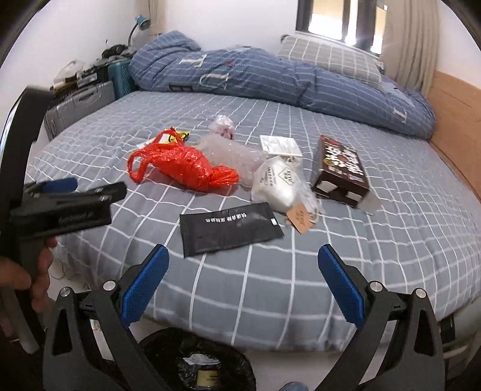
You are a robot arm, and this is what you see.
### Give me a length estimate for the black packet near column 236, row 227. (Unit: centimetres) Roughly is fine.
~12 cm

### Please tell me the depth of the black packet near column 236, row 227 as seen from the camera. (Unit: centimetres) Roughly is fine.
~22 cm

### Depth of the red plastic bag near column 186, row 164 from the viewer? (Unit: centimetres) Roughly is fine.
~26 cm

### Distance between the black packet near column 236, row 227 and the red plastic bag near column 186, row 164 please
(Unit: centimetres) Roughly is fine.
~12 cm

